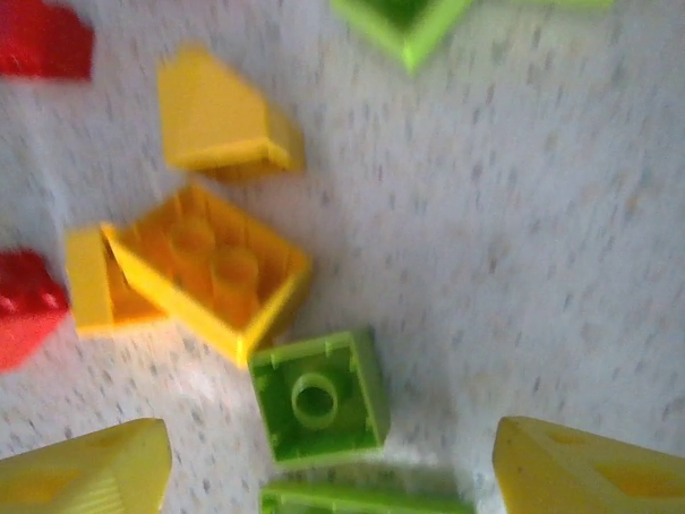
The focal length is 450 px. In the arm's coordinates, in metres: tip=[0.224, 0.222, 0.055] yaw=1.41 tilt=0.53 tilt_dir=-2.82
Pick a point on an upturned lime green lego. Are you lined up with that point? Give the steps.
Upturned lime green lego: pixel (317, 396)
Spot straight below the gripper: (358, 403)
Offset right in the picture ~ -0.011 m
Offset up in the picture ~ 0.000 m
Picture right, in the arm's axes = (cos(yaw), sin(yaw)) = (cos(1.41), sin(1.41)) = (0.160, 0.987)
Picture up, in the arm's axes = (-sin(yaw), cos(yaw)) = (-0.987, 0.160)
Move = offset right * picture right + offset up * picture up = -0.011 * (0.160, 0.987) + 0.000 * (-0.987, 0.160) = (-0.002, -0.011) m
New position = tip + move = (0.224, 0.222) + (-0.002, -0.011) = (0.222, 0.211) m
Distance to move = sqrt((-0.002)**2 + (-0.011)**2) = 0.011 m
Lined up (within 0.02 m)? 0.011 < 0.02, so yes
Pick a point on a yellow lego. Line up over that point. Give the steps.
Yellow lego: pixel (210, 272)
Spot straight below the gripper: (358, 403)
Offset right in the picture ~ -0.038 m
Offset up in the picture ~ 0.036 m
Picture right, in the arm's axes = (cos(yaw), sin(yaw)) = (cos(1.41), sin(1.41)) = (0.160, 0.987)
Picture up, in the arm's axes = (-sin(yaw), cos(yaw)) = (-0.987, 0.160)
Move = offset right * picture right + offset up * picture up = -0.038 * (0.160, 0.987) + 0.036 * (-0.987, 0.160) = (-0.042, -0.032) m
New position = tip + move = (0.224, 0.222) + (-0.042, -0.032) = (0.182, 0.190) m
Distance to move = sqrt((-0.042)**2 + (-0.032)**2) = 0.053 m
Lined up already (within 0.02 m)? 0.053 >= 0.02, so no
